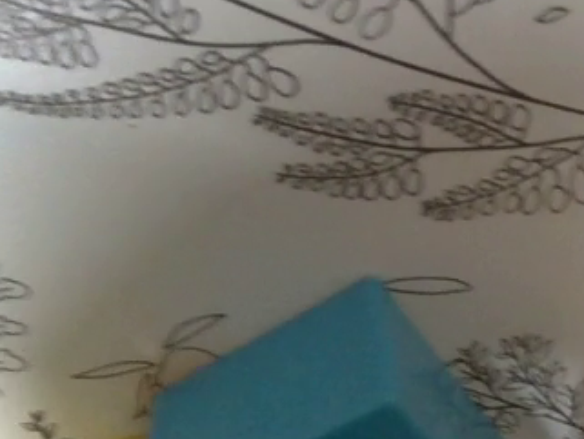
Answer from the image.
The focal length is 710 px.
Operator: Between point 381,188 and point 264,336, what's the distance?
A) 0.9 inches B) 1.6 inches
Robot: A)
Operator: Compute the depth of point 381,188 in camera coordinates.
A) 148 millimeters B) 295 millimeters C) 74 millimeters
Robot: C)
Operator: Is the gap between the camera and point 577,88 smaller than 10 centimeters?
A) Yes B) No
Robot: A)
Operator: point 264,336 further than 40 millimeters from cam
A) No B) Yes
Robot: B)
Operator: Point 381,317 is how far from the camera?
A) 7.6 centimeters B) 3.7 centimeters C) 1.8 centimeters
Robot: A)
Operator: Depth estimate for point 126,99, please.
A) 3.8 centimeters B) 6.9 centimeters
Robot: B)
